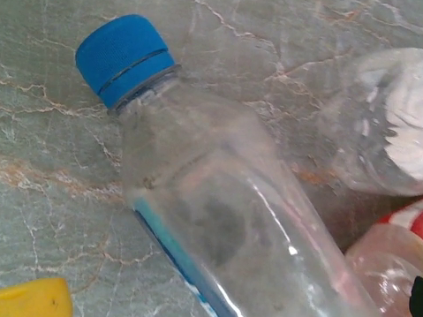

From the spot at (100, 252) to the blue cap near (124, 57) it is eight centimetres.
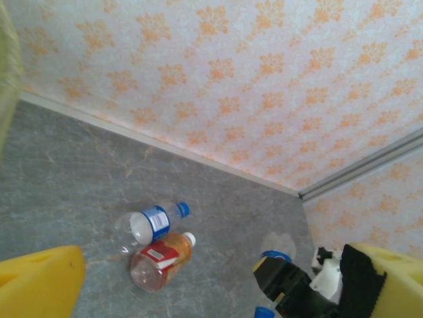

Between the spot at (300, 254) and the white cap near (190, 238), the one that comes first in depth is the white cap near (190, 238).
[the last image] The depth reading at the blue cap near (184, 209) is fifty-one centimetres.
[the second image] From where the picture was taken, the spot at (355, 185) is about eighty-one centimetres away.
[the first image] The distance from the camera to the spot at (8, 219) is fourteen centimetres.
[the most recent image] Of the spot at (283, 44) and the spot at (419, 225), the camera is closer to the spot at (283, 44).
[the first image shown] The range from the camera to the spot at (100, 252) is fifteen centimetres.
